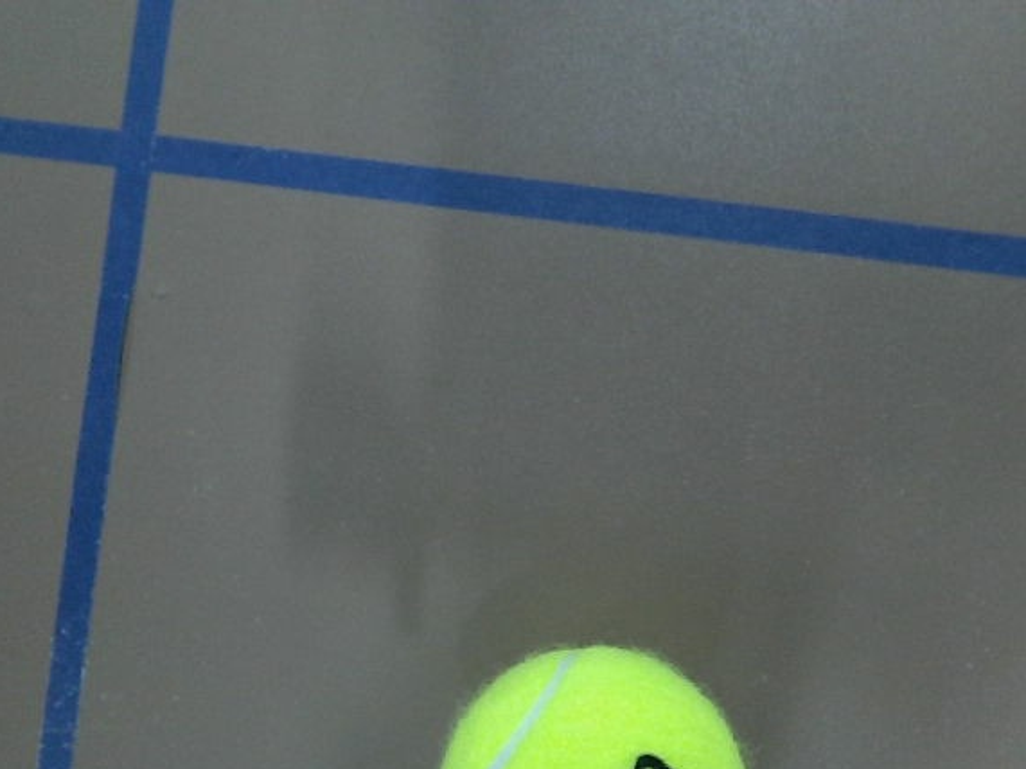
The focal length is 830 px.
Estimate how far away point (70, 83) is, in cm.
22.8
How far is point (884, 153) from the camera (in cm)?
21.2
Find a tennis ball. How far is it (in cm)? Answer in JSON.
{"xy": [593, 755], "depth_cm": 16.1}
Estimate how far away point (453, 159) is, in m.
0.221
